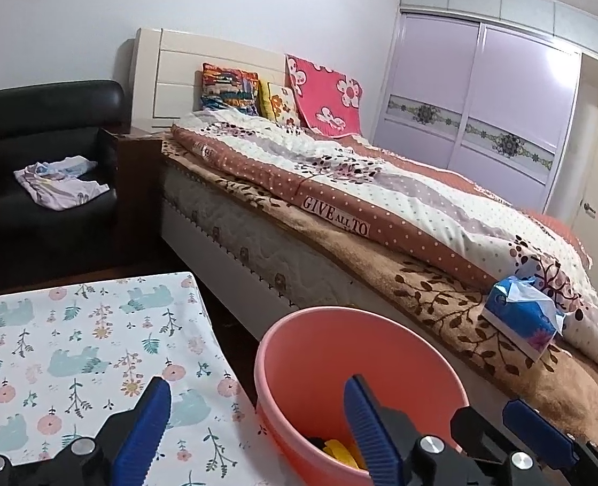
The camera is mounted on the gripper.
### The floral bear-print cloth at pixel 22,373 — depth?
8.2 in

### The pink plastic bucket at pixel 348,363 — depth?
15.3 in

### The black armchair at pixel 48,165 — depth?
41.4 in

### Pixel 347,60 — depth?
98.4 in

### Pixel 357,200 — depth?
27.7 in

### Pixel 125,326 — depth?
12.3 in

